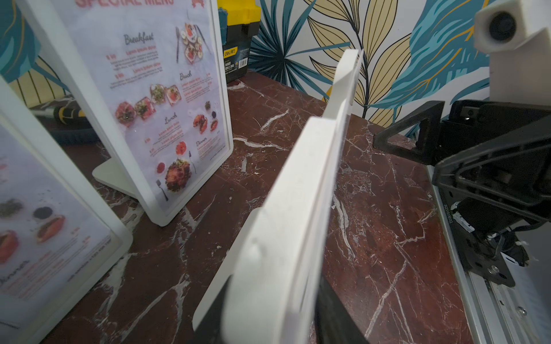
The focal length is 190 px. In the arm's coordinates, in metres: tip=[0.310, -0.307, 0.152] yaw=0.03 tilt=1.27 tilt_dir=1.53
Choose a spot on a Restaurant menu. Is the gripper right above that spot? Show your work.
Restaurant menu: at (144, 43)
Going straight down, the gripper lands at: (245, 331)
Error right in the image ≈ -0.119 m
Error up in the image ≈ 0.154 m
Image right, in the arm's axes = (cos(yaw), sin(yaw)) = (cos(0.03), sin(0.03)) = (1.000, 0.030)
Image up, in the arm's axes = (-sin(yaw), cos(yaw)) = (-0.030, 1.000)
Move = error right · image right + error up · image up = -0.119 · (1.000, 0.030) + 0.154 · (-0.030, 1.000) = (-0.124, 0.150) m
Target = tip + move = (0.310, -0.307) + (-0.124, 0.150) = (0.186, -0.157) m
Length of the move = √((-0.124)² + 0.150²) = 0.195 m
Lined up (within 0.02 m)? 0.195 ≥ 0.02, so no
